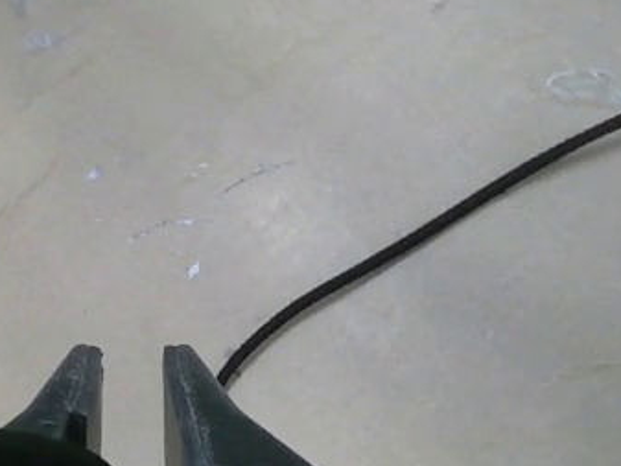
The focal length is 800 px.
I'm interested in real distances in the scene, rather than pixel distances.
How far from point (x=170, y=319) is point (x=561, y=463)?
About 146 millimetres
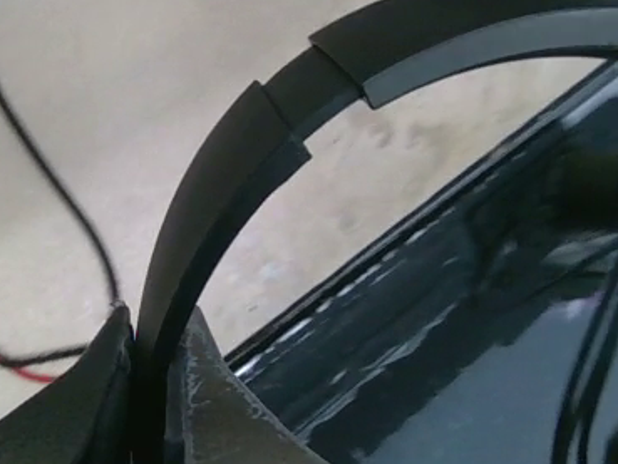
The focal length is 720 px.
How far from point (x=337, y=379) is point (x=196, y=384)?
About 393 millimetres
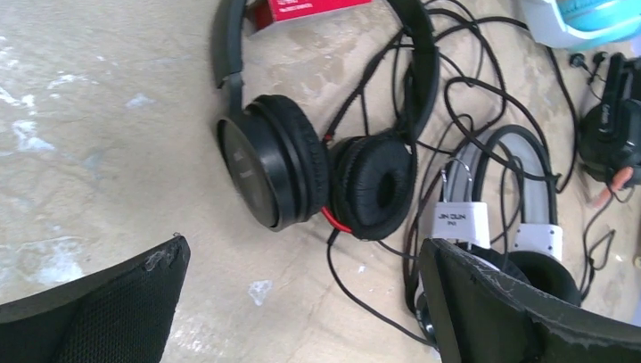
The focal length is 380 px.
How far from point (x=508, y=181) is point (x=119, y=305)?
About 390 millimetres
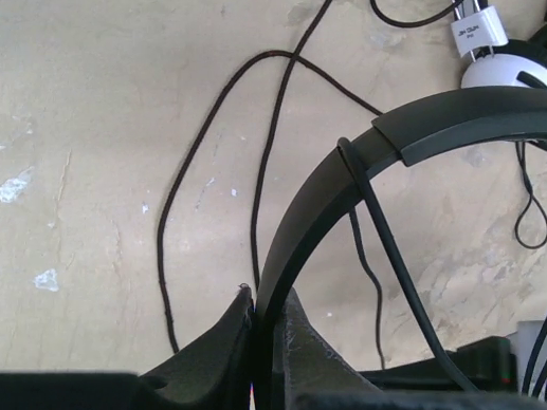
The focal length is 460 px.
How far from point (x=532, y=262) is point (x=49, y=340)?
About 558 millimetres
